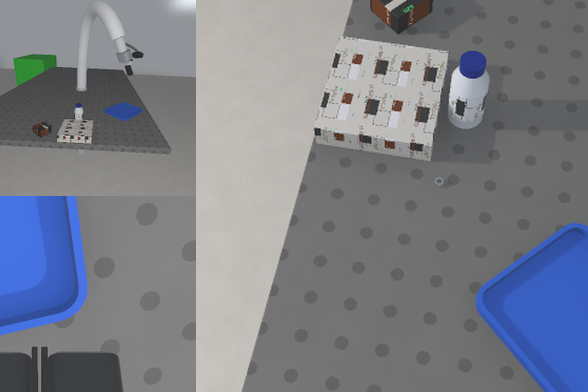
Tell me the distance between pixel 109,266 and pixel 156,312.
Options: 5.2 centimetres | 2.6 centimetres
5.2 centimetres
Estimate how far from the lens pixel 180,256 is.
Options: 17.5 centimetres | 25.6 centimetres | 37.5 centimetres | 54.9 centimetres
37.5 centimetres
how far apart pixel 59,294 and pixel 116,198
Options: 3.4 centimetres | 7.1 centimetres | 1.7 centimetres
7.1 centimetres
Looking at this photo, what's the depth of pixel 156,312?
Options: 38.7 centimetres | 23.4 centimetres
38.7 centimetres
How far does pixel 109,266 lie from the point of view of this shot?
Options: 60.7 centimetres | 36.2 centimetres
36.2 centimetres
